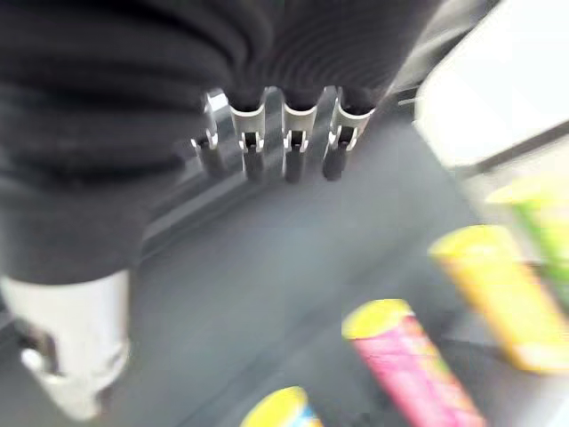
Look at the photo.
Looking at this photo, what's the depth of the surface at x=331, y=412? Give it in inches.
17.8

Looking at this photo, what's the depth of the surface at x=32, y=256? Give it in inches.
3.4

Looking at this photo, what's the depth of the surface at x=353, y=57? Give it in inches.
2.7

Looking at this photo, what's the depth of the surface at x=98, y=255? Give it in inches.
3.6

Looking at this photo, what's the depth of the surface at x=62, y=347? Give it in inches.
4.8

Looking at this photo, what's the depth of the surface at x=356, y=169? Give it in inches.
23.4

